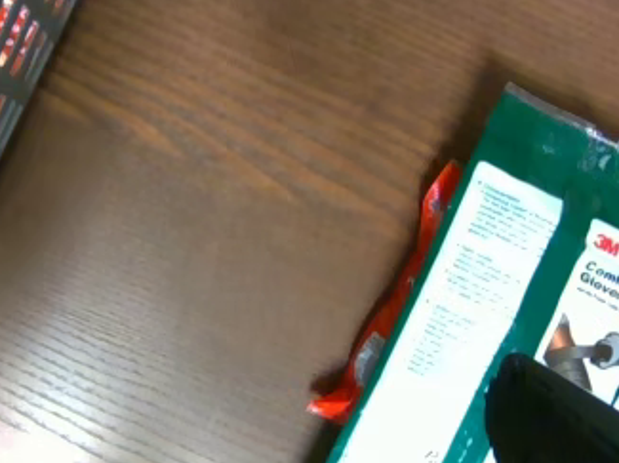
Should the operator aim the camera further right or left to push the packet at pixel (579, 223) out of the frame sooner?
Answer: left
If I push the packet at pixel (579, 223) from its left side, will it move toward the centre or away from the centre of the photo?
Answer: away from the centre
